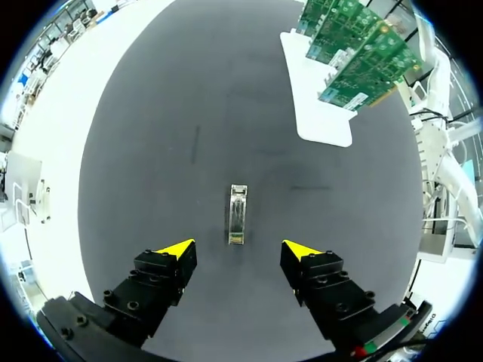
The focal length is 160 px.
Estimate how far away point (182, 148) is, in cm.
15.5
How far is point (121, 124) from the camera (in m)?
0.151
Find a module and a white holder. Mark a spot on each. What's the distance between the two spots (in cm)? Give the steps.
Module: pixel (237, 213), depth ≈ 15.0 cm
White holder: pixel (325, 121), depth ≈ 16.7 cm
Gap across the image ≈ 15.2 cm
Depth gap = 16.7 − 15.0 = 1.7 cm
Distance = √(gap across the image² + depth gap²) = √(15.2² + 1.7²) = 15.3 cm
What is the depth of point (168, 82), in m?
0.163
